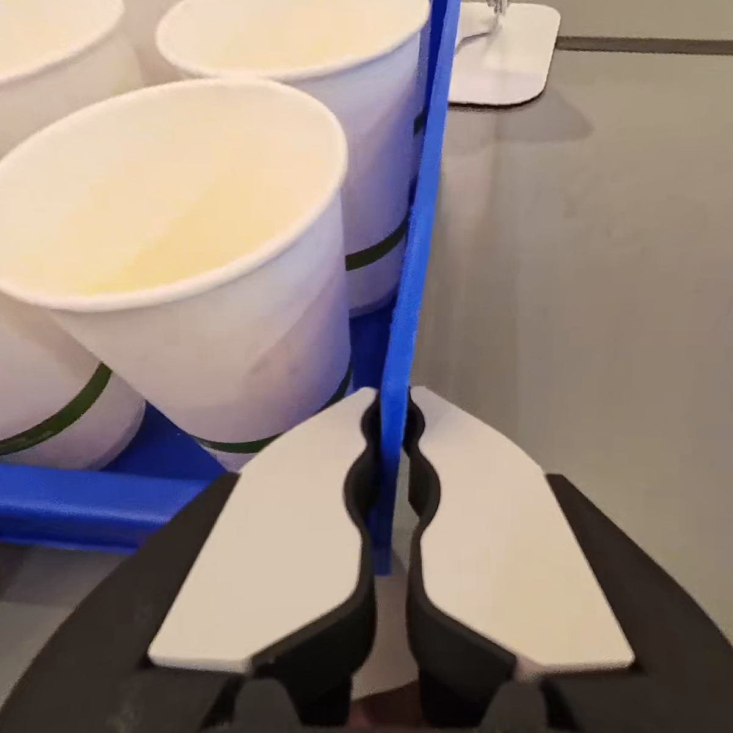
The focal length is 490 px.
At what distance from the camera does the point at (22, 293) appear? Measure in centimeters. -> Roughly 10 cm
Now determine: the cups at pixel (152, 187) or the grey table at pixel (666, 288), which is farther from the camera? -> The grey table
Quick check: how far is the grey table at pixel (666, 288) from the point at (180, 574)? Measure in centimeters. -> Roughly 25 cm
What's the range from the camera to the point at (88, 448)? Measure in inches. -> Roughly 7 in
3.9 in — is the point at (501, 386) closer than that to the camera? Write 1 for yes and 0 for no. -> 0
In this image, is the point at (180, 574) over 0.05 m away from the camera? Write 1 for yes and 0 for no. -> 1
